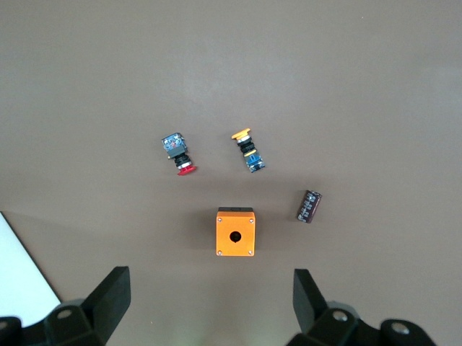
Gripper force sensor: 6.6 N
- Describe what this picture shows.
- An orange box with a round black hole and three small electronic-looking parts lie on a plain grey-brown surface, with black gripper fingers at the bottom and a pale bright panel at the lower left.
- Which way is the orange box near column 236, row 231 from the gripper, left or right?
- right
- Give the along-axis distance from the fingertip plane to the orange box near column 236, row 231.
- 14.3 inches
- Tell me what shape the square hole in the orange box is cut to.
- It's round, not square.
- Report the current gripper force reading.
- 6.6 N
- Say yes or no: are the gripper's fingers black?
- Yes, the gripper's fingers are black.
